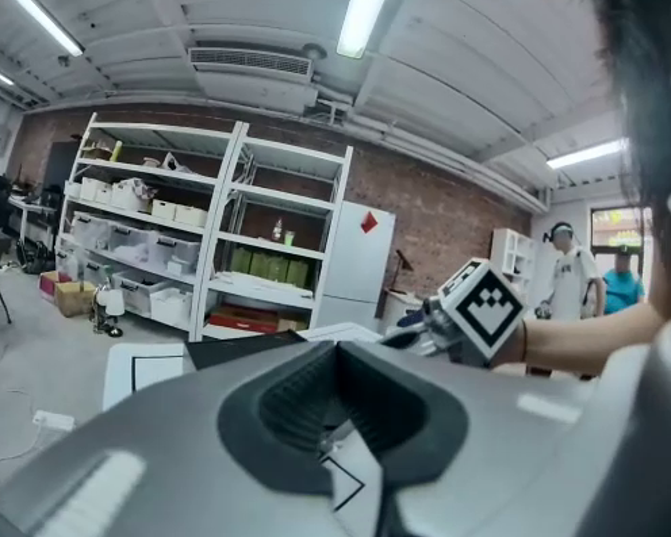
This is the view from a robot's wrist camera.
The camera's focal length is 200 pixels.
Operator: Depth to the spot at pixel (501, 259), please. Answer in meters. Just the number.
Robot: 2.597
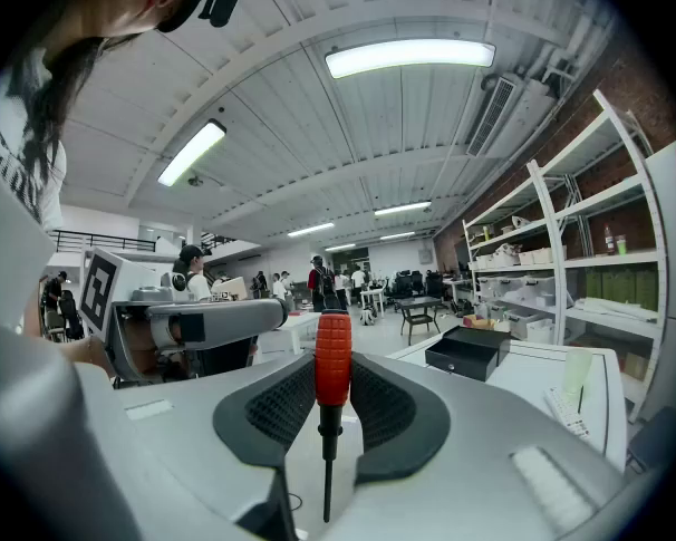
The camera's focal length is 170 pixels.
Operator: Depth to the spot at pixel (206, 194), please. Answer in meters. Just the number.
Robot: 2.349
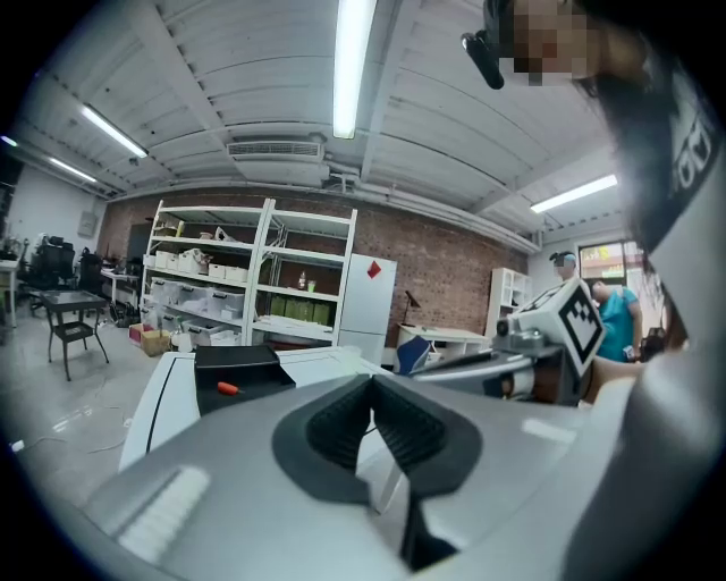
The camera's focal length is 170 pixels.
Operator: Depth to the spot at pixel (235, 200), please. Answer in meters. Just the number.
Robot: 2.187
